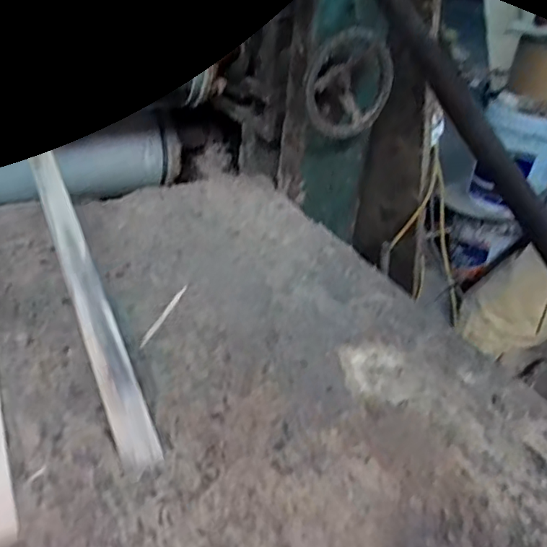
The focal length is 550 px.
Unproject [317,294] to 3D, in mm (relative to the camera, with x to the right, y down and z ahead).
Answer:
(62, 29, 767)

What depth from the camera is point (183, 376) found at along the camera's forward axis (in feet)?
2.033

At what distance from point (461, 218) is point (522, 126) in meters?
0.504

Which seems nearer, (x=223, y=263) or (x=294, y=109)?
(x=223, y=263)

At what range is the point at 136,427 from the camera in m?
0.543

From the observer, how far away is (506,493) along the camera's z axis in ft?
1.707

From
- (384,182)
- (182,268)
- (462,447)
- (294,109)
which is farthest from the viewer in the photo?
(384,182)

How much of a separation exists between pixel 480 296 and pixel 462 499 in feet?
5.994

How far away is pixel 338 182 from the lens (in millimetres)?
1028

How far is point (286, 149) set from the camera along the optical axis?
3.283 ft

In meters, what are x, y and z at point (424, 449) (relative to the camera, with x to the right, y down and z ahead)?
(0.152, 0.177, 0.554)

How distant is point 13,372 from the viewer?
603mm

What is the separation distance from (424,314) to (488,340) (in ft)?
4.283

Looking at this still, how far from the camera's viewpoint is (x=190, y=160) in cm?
135.0

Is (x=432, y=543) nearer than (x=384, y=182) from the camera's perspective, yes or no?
Yes

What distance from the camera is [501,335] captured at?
1871 mm

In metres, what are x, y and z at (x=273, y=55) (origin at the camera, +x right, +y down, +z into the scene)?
(0.001, -0.381, 0.968)

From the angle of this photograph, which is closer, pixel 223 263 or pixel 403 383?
pixel 403 383

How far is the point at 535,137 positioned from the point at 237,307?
4.422 feet

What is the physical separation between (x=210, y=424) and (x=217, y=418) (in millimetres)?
11

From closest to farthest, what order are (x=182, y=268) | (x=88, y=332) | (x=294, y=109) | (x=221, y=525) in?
(x=221, y=525) → (x=88, y=332) → (x=182, y=268) → (x=294, y=109)

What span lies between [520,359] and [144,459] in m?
1.715

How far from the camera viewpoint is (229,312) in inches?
28.15
